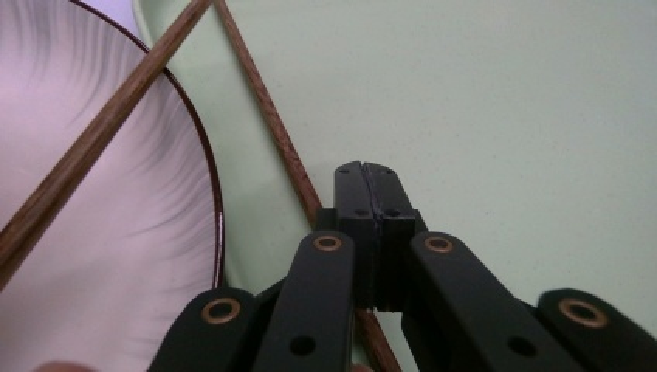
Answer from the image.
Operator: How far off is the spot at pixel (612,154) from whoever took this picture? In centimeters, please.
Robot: Roughly 15.9 centimeters.
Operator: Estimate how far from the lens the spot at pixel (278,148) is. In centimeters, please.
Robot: 12.6 centimeters, roughly.
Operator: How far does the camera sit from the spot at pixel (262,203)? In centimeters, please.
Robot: Roughly 11.6 centimeters.
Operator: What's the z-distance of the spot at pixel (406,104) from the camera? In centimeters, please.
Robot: Around 14.7 centimeters.
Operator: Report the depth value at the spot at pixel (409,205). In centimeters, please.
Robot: Depth: 8.4 centimeters.
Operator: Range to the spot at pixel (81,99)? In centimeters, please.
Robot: Looks like 10.6 centimeters.
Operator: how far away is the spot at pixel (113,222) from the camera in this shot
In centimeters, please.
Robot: Looks like 9.7 centimeters.
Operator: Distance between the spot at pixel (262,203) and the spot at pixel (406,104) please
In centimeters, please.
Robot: Around 7.7 centimeters, point to point.
